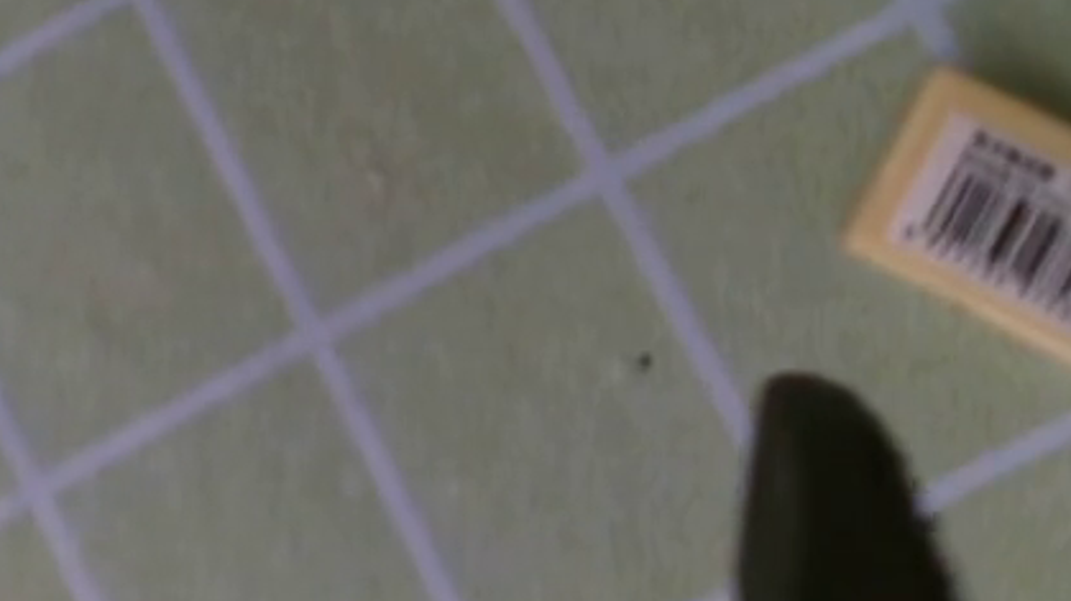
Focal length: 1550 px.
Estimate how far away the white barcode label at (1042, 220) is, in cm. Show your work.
Actual size ≈ 1.6 cm
Edges: (1004, 294), (1069, 169)
Size in pixels = √((1069 - 1004)² + (294 - 169)²) = 141 px
Depth = focal length × actual size / size in pixels = 1550 × 1.6 / 141 = 17.6 cm
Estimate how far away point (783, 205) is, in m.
0.184
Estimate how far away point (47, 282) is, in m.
0.197
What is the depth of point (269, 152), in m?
0.194
